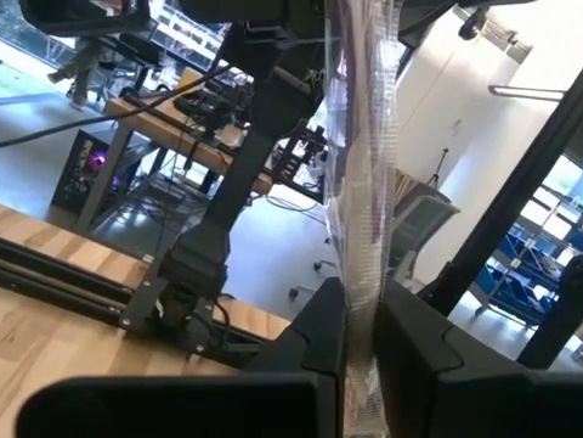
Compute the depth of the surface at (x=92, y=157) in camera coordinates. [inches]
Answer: 89.9 in
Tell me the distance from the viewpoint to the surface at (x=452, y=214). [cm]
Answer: 250.8 cm
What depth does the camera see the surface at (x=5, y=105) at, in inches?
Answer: 130.1 in
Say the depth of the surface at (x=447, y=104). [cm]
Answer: 425.2 cm
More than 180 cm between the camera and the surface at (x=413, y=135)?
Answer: yes
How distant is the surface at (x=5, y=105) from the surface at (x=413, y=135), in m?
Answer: 3.825 m
